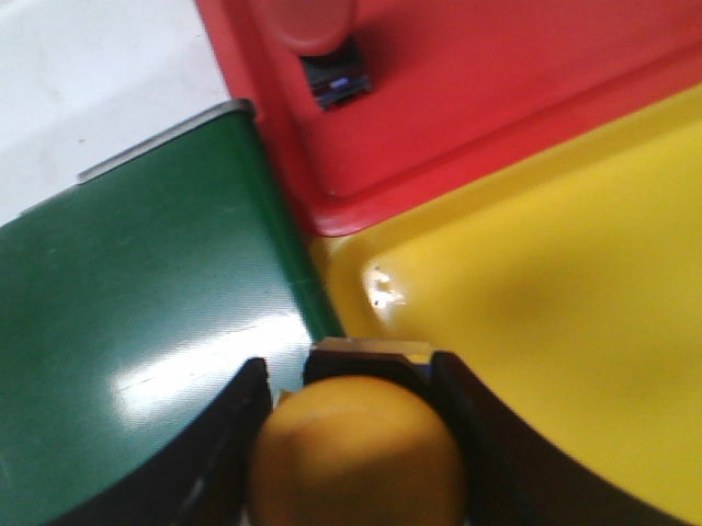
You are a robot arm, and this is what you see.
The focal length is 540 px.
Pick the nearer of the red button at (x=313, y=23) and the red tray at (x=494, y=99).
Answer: red button
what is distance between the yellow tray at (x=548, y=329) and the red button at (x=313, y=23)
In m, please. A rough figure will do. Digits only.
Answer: 0.18
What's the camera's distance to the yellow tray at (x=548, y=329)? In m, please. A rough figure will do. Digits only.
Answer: 0.27
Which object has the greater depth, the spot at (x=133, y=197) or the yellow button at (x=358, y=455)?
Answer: spot at (x=133, y=197)
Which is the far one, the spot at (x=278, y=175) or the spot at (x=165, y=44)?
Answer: spot at (x=165, y=44)
